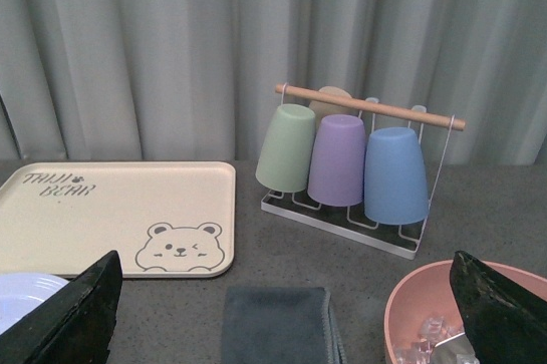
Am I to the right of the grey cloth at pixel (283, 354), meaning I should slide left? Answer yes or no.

No.

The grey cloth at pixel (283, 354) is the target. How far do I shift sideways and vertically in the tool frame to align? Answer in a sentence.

To center the grey cloth at pixel (283, 354) on the tool axis, the gripper moves 29 millimetres to the right and 282 millimetres down.

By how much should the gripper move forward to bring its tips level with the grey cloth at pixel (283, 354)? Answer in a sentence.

The approach-axis offset between the TCP and the grey cloth at pixel (283, 354) is 173 millimetres.

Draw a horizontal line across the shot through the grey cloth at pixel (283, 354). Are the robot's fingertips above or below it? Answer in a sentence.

In the shot, the robot's fingertips are above the grey cloth at pixel (283, 354).

